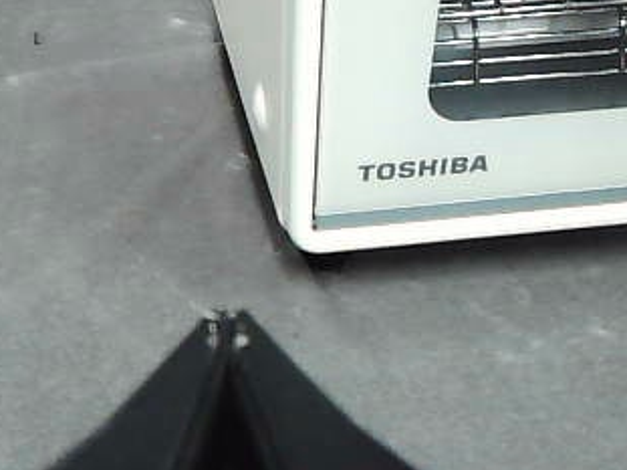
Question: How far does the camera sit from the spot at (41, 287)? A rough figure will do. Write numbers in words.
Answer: Thirty-one centimetres

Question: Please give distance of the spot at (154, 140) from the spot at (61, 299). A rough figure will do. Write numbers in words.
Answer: Ten centimetres

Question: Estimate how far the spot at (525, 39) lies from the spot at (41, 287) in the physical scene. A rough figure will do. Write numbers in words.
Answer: Eighteen centimetres

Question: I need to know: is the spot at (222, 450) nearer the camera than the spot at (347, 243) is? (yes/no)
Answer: Yes

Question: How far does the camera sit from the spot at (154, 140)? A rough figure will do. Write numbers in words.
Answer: Thirty-eight centimetres

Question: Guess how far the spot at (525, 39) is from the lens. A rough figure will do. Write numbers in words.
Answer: Twenty-six centimetres

